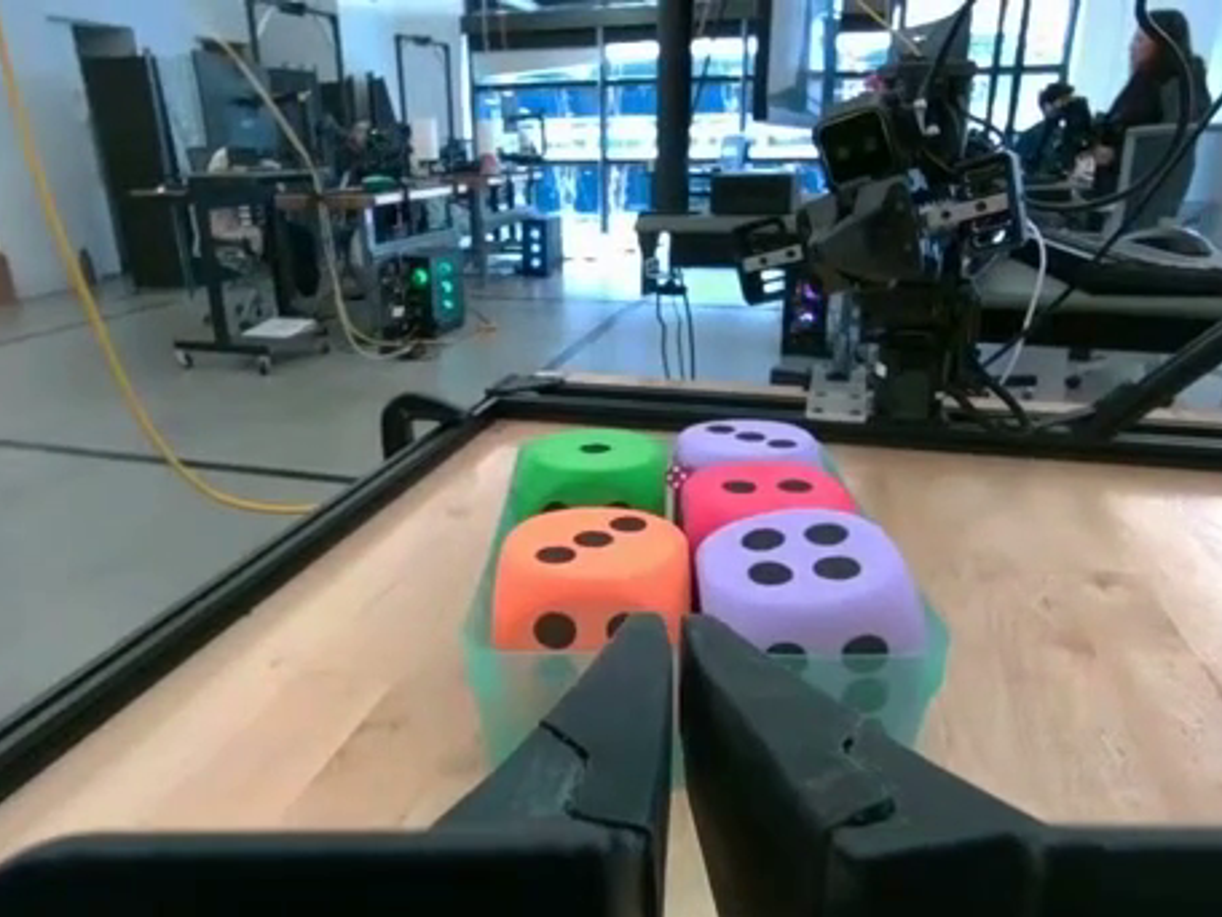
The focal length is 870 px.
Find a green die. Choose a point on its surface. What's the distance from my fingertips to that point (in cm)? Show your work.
Where the fingertips would meet: pixel (669, 644), depth ≈ 11.0 cm
Green die: pixel (585, 467), depth ≈ 45.8 cm
Ahead = object depth − fingertip depth = 45.8 − 11.0 = 34.8 cm
Right of the fingertips ≈ -1.2 cm
Down from the fingertips ≈ -3.2 cm
Total distance = √(ahead² + right² + down²) = √(34.8² + (-1.2)² + (-3.2)²) = 35.0 cm
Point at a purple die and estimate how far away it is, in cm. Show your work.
Position in the image: (805, 580)
Edge pixels: (698, 583), (912, 583)
Size in the image = 912 − 698 = 214 px
Real size ≈ 8.0 cm
Depth = focal length × real size ÷ size in the image = 870 × 8.0 ÷ 214 = 32.5 cm
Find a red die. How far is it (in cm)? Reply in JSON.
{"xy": [732, 492], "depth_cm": 42.5}
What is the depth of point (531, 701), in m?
0.34
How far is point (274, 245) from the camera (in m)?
4.77
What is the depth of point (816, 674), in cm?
31.5
